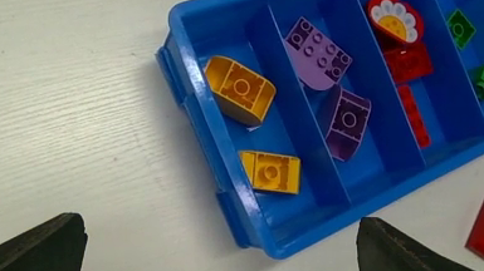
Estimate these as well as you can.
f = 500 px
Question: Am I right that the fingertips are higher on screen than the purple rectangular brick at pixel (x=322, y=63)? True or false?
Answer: False.

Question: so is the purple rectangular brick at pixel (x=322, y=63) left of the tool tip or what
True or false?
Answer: false

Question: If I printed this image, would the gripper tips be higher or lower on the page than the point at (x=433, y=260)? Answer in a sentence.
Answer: The gripper tips are higher in the image.

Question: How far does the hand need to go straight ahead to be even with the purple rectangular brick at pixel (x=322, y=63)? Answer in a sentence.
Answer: Ignoring sideways offset, the purple rectangular brick at pixel (x=322, y=63) is ahead of the fingertips along the gripper's pointing direction by 0.282 metres.

